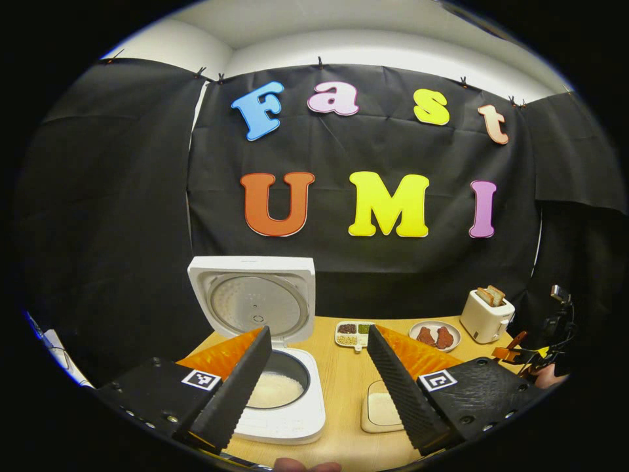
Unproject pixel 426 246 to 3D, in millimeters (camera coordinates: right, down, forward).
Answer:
(456, 50, 769)

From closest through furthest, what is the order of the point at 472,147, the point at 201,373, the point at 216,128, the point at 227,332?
the point at 201,373 → the point at 227,332 → the point at 472,147 → the point at 216,128

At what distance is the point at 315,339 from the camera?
590 millimetres

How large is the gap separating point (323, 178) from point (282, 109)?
42.1 centimetres

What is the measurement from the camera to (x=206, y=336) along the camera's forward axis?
0.875 meters

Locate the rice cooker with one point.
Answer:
(280, 400)

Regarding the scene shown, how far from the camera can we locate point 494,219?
65.3 centimetres

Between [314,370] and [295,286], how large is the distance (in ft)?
0.655

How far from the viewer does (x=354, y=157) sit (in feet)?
2.548

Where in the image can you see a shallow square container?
(382,412)

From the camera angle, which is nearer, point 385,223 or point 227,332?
point 227,332

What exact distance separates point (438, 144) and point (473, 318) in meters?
0.793

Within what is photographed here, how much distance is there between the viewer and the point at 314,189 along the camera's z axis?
0.811m

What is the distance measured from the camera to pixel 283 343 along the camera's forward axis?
0.402 m

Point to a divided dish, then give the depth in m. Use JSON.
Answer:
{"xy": [352, 333], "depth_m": 0.605}

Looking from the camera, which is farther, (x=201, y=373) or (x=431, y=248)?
(x=431, y=248)

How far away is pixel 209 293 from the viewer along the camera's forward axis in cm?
34.2

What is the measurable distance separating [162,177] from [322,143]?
0.695m

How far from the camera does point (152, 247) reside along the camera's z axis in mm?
653

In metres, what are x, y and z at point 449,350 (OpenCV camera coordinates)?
(0.404, 0.397, 0.443)
